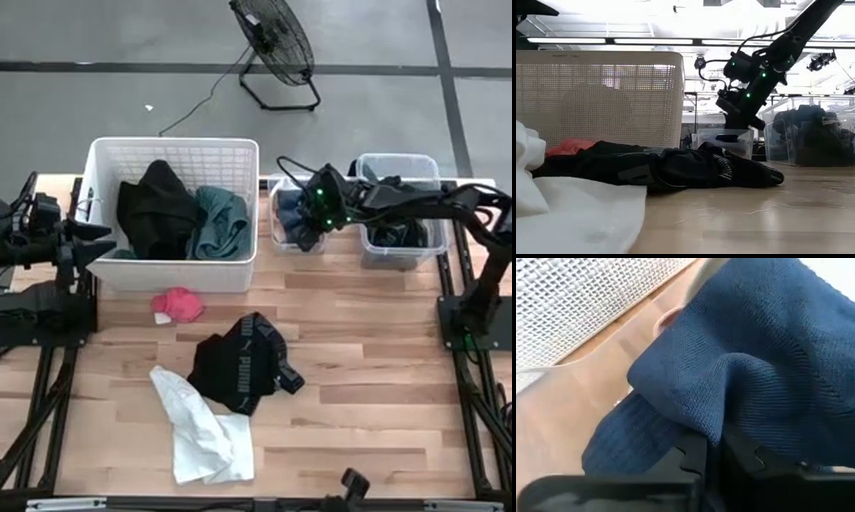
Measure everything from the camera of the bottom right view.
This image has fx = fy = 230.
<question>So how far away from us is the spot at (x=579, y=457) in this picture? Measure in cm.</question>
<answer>It's about 16.4 centimeters away.</answer>
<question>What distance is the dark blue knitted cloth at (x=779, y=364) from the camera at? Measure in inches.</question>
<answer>3.9 inches from the camera.</answer>
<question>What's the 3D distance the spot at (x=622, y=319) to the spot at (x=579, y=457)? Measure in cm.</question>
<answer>The distance is about 11.2 centimeters.</answer>
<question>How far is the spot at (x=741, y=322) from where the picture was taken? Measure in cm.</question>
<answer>Maybe 10.6 centimeters.</answer>
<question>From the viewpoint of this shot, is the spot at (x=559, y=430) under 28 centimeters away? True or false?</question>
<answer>true</answer>
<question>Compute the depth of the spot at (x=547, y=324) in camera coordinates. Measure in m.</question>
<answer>It's about 0.145 meters away.</answer>
